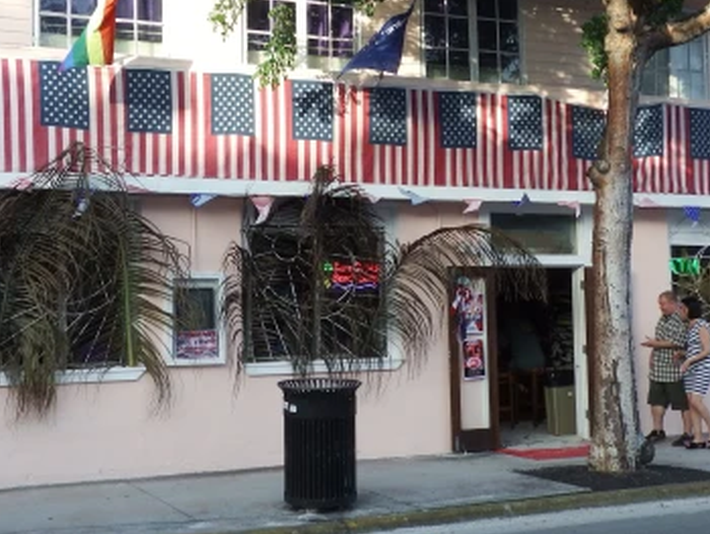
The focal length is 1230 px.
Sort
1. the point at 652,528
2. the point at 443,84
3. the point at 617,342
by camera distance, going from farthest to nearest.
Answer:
the point at 443,84 > the point at 617,342 > the point at 652,528

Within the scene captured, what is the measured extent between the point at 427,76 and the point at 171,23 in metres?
3.23

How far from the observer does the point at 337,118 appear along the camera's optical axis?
549 inches

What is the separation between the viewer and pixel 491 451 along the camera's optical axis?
14.5 meters

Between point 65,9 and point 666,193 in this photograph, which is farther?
point 666,193

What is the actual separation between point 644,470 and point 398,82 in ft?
16.9

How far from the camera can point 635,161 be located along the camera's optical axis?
15.7m

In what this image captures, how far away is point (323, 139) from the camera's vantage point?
13851 millimetres

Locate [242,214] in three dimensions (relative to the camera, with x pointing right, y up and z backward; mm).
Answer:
(-1235, 582, -13454)

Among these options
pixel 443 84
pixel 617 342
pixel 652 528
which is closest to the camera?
pixel 652 528

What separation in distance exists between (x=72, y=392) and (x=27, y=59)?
340 cm

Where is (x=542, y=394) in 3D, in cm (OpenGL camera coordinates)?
(257, -174, -1686)

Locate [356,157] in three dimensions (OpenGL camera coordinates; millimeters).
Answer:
(12, 1258, -14014)

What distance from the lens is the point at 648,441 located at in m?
12.9

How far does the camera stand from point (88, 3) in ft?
42.9

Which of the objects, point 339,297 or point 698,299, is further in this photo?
point 698,299

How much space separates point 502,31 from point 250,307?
494 centimetres

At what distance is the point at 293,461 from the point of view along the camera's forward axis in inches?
418

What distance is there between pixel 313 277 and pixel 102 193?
2.57 meters

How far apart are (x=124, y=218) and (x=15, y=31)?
2.28 m

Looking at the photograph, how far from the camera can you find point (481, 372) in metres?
14.7

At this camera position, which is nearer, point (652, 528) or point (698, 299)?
point (652, 528)

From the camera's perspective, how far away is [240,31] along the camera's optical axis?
44.9 ft
